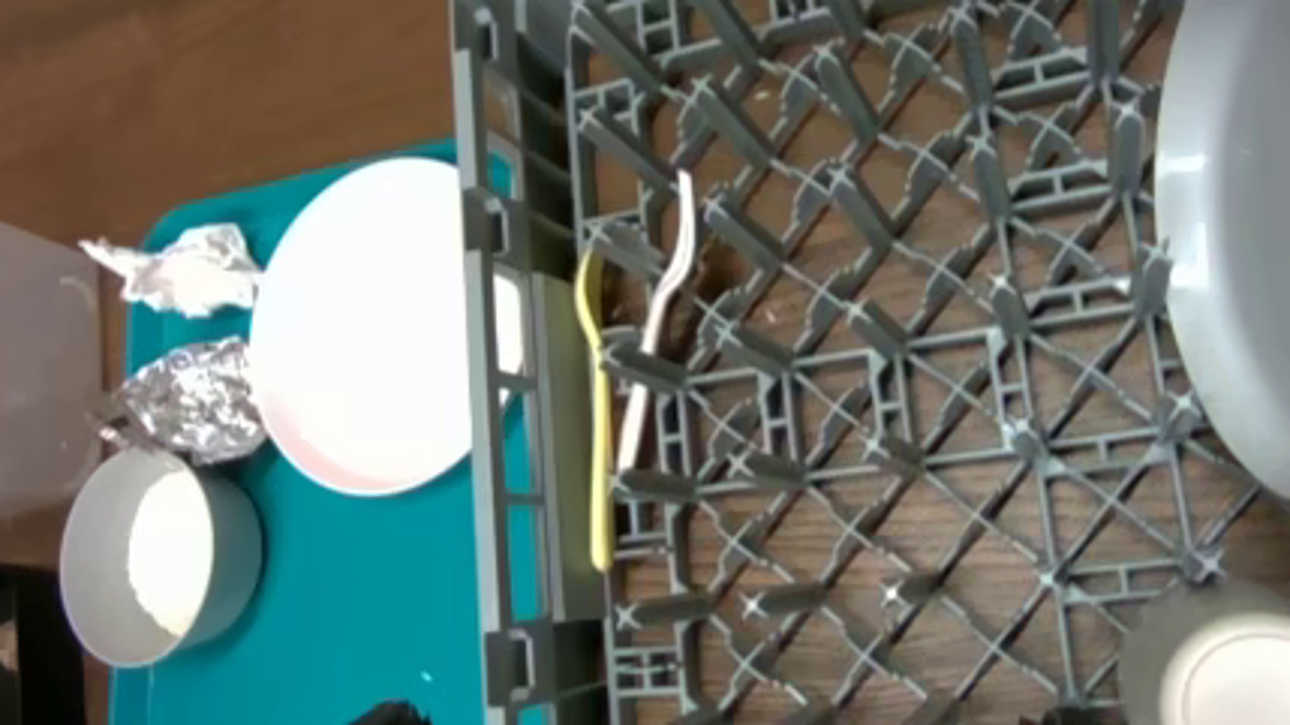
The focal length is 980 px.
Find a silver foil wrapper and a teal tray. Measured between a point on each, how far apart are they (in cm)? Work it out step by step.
Silver foil wrapper: at (181, 401), depth ≈ 56.1 cm
Teal tray: at (356, 633), depth ≈ 53.0 cm
Gap in the image plane ≈ 16.9 cm
Depth gap = 56.1 - 53.0 = 3.1 cm
Straight-line distance = √(gap in the image plane² + depth gap²) = √(16.9² + 3.1²) = 17.2 cm
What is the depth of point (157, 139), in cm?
65.0
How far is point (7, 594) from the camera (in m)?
0.625
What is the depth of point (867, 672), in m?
0.425
